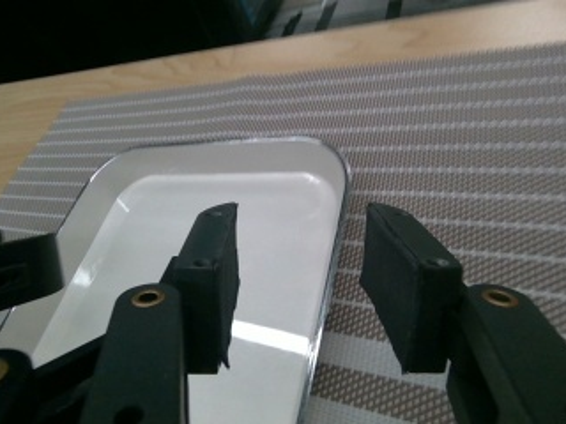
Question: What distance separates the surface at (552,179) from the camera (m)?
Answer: I'd estimate 0.146 m.

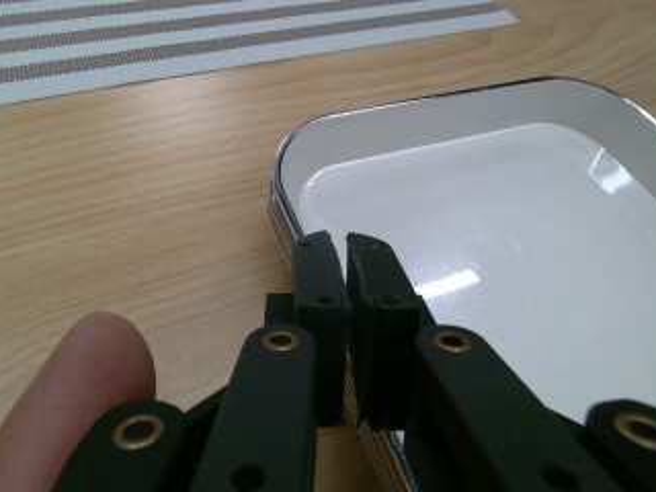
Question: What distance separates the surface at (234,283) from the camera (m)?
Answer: I'd estimate 0.146 m.

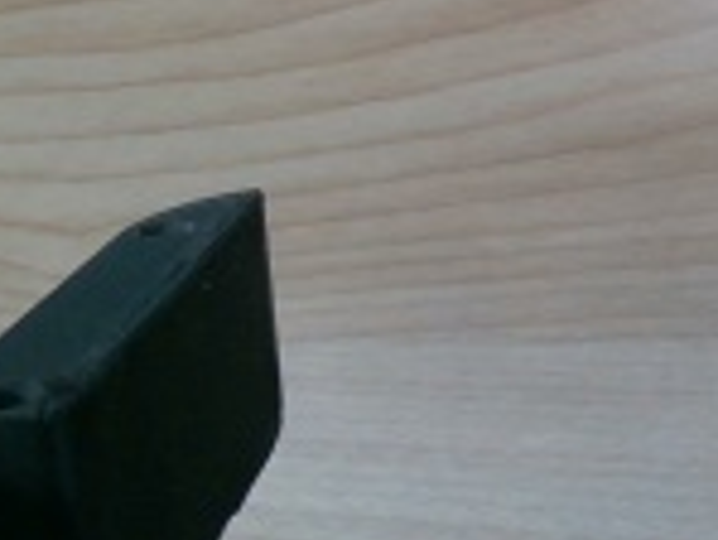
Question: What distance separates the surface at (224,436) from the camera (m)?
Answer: I'd estimate 0.088 m.

